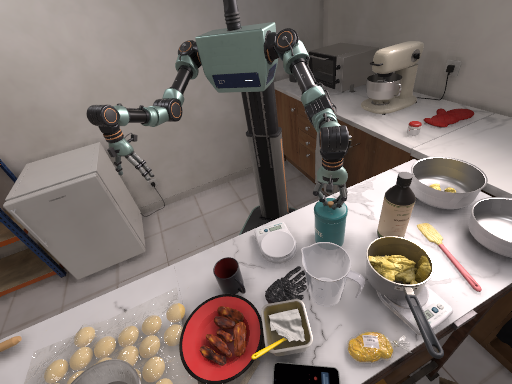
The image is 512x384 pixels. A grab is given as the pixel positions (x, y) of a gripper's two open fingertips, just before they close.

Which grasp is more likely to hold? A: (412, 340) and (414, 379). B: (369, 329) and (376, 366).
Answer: B

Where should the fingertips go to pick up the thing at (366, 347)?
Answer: [[369, 329], [375, 367]]

